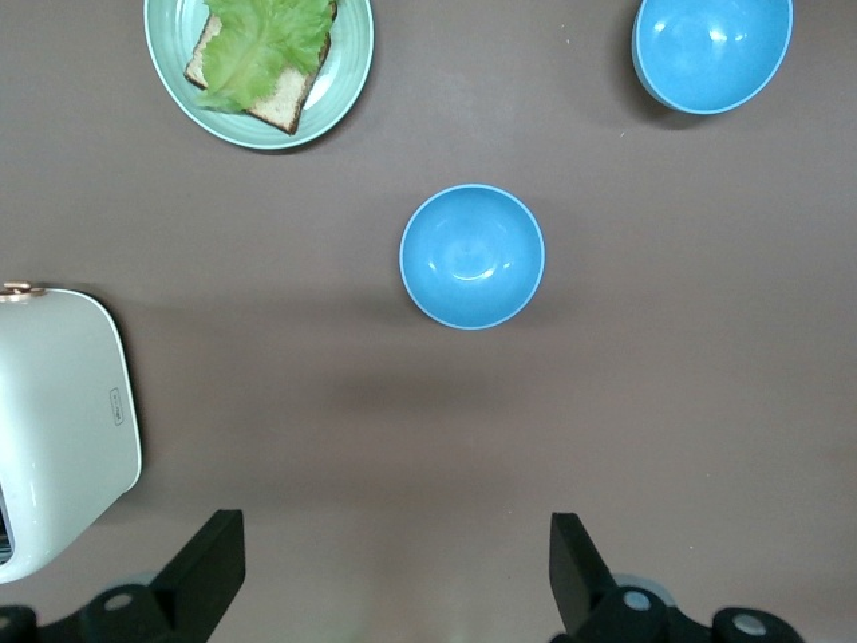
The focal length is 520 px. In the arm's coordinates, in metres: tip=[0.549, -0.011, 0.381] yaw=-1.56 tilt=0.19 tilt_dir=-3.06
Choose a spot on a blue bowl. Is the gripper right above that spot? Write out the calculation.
Blue bowl: pixel (472, 253)
Going straight down, the gripper lands at: (415, 296)
Offset right in the image ≈ 0.056 m
Offset up in the image ≈ 0.033 m
Image right, in the arm's axes = (cos(yaw), sin(yaw)) = (cos(-1.56), sin(-1.56)) = (0.011, -1.000)
Image up, in the arm's axes = (-sin(yaw), cos(yaw)) = (1.000, 0.011)
Move = offset right × image right + offset up × image up = 0.056 × (0.011, -1.000) + 0.033 × (1.000, 0.011) = (0.034, -0.056) m
Goal = tip + move = (0.549, -0.011) + (0.034, -0.056) = (0.583, -0.067) m
Distance to move = √(0.034² + (-0.056)²) = 0.066 m
Lined up (within 0.02 m)? 0.066 ≥ 0.02, so no
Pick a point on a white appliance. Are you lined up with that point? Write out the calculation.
White appliance: pixel (70, 438)
Going straight down, the gripper lands at: (415, 296)
Offset right in the image ≈ -0.304 m
Offset up in the image ≈ -0.105 m
Image right, in the arm's axes = (cos(yaw), sin(yaw)) = (cos(-1.56), sin(-1.56)) = (0.011, -1.000)
Image up, in the arm's axes = (-sin(yaw), cos(yaw)) = (1.000, 0.011)
Move = offset right × image right + offset up × image up = -0.304 × (0.011, -1.000) + (-0.105) × (1.000, 0.011) = (-0.108, 0.303) m
Goal = tip + move = (0.549, -0.011) + (-0.108, 0.303) = (0.441, 0.292) m
Distance to move = √((-0.108)² + 0.303²) = 0.322 m
Lined up (within 0.02 m)? 0.322 ≥ 0.02, so no
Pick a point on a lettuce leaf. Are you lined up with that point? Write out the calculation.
Lettuce leaf: pixel (265, 36)
Going straight down, the gripper lands at: (415, 296)
Offset right in the image ≈ -0.124 m
Offset up in the image ≈ 0.228 m
Image right, in the arm's axes = (cos(yaw), sin(yaw)) = (cos(-1.56), sin(-1.56)) = (0.011, -1.000)
Image up, in the arm's axes = (-sin(yaw), cos(yaw)) = (1.000, 0.011)
Move = offset right × image right + offset up × image up = -0.124 × (0.011, -1.000) + 0.228 × (1.000, 0.011) = (0.227, 0.127) m
Goal = tip + move = (0.549, -0.011) + (0.227, 0.127) = (0.776, 0.116) m
Distance to move = √(0.227² + 0.127²) = 0.260 m
Lined up (within 0.02 m)? 0.260 ≥ 0.02, so no
